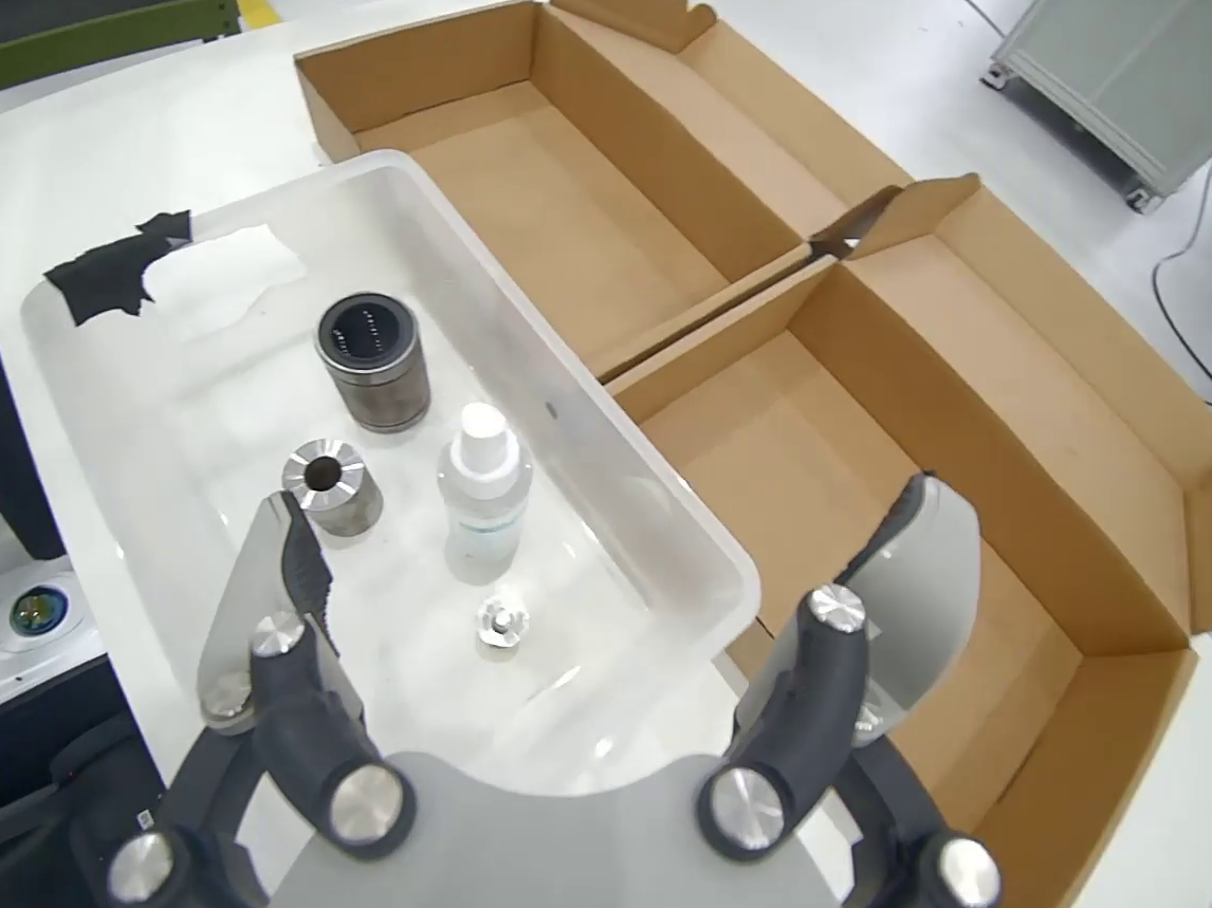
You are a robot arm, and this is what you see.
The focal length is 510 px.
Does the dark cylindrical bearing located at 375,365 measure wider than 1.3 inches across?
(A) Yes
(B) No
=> (A) Yes
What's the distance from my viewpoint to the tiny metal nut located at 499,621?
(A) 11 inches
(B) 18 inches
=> (A) 11 inches
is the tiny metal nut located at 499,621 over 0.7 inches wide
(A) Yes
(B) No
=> (A) Yes
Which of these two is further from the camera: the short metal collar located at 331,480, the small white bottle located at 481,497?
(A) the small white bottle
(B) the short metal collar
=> (B) the short metal collar
